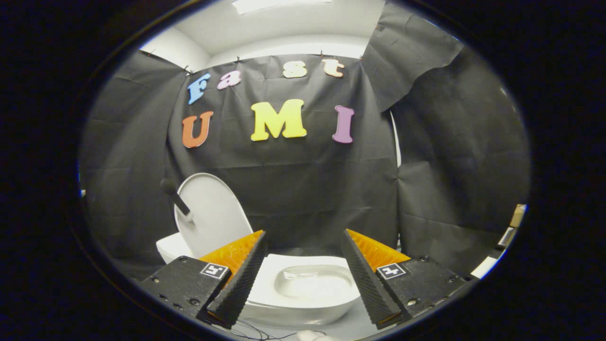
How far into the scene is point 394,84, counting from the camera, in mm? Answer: Roughly 611 mm.
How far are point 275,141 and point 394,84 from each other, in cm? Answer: Roughly 87.8 cm.
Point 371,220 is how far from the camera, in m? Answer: Roughly 0.981 m.
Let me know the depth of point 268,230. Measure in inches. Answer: Roughly 41.0 in.
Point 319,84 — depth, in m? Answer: Roughly 0.954 m.
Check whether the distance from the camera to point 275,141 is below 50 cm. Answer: No.
